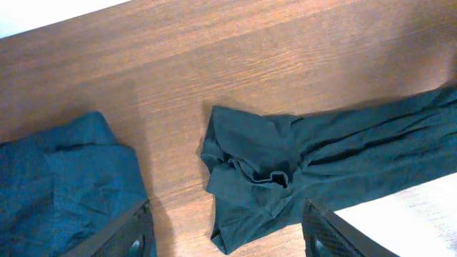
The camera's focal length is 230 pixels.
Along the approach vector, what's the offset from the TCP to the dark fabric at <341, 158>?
about 25.8 centimetres
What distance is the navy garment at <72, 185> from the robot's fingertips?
about 37.7 centimetres
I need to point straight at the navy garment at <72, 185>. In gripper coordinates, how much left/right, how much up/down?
left by 25.2 centimetres, down by 17.2 centimetres
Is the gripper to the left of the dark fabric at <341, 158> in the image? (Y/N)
Y
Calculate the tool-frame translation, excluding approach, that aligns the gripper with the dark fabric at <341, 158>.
right by 19.0 centimetres, down by 14.4 centimetres
